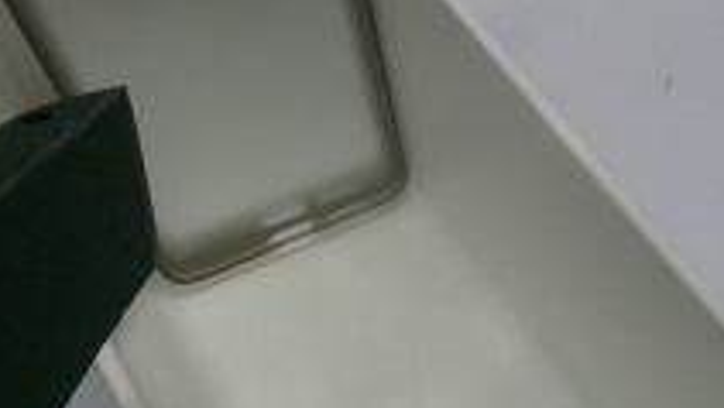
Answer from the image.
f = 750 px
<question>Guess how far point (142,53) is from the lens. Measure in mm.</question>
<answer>190 mm.</answer>
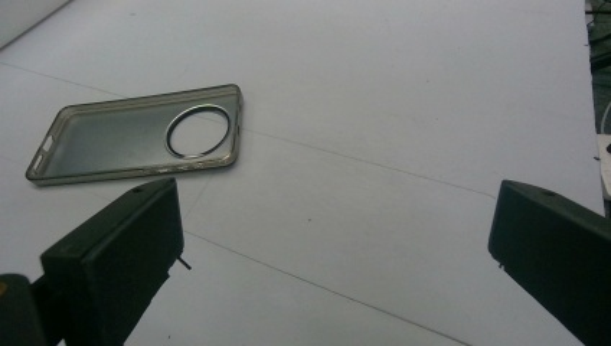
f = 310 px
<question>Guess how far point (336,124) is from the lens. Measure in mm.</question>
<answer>251 mm.</answer>
